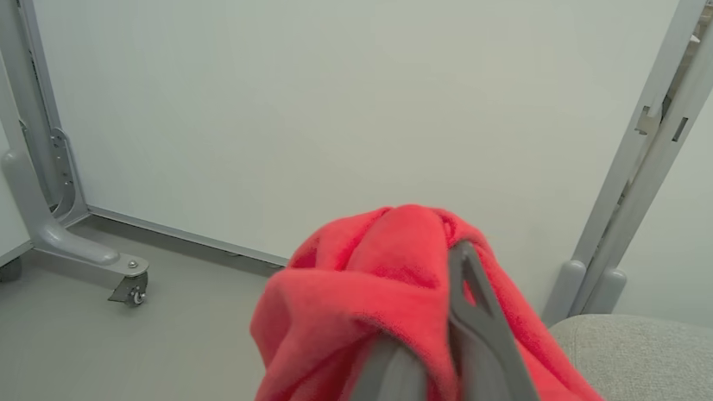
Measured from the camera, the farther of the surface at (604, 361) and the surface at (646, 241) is the surface at (646, 241).
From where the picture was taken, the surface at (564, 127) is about 57.8 centimetres away.
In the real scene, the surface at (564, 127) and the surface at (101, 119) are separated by 80.1 centimetres, point to point.
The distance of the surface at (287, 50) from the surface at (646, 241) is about 63.1 centimetres.
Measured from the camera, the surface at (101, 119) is 84.9 centimetres away.
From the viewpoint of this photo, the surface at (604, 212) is 61.0 centimetres away.
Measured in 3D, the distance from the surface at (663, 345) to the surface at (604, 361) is 6.5 centimetres.
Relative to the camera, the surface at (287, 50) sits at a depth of 67.1 centimetres.
